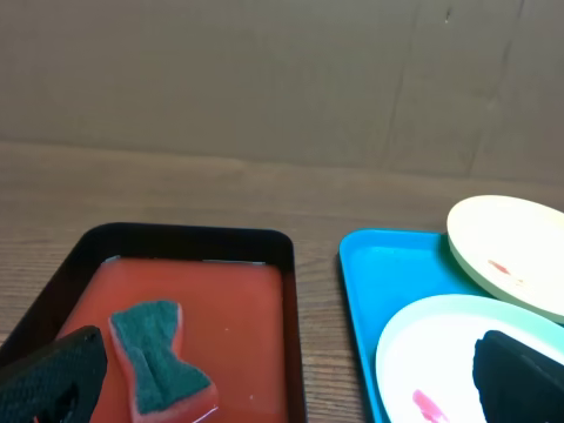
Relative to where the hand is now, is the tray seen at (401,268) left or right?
Right.

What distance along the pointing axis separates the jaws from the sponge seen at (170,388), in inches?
3.5 in.

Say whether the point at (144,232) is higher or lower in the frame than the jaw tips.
Higher.

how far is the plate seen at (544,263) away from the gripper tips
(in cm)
42.0 cm.

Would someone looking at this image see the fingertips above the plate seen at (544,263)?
No.

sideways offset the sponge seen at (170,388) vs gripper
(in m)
Left: 0.073 m.

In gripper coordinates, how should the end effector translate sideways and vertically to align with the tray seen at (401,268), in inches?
Right: 4.4 in, down: 6.0 in.

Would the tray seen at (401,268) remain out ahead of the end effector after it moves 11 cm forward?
Yes.

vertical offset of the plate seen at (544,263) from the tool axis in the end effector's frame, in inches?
Down: 6.3 in.

